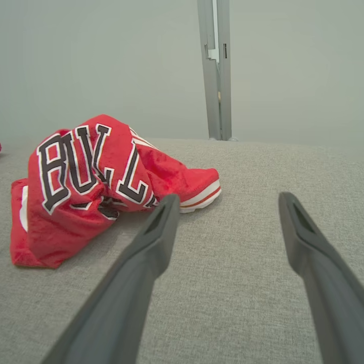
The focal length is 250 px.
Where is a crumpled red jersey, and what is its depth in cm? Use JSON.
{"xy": [49, 233], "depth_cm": 20.8}
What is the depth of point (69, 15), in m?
0.684
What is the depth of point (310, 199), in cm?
29.2
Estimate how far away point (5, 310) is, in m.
0.200
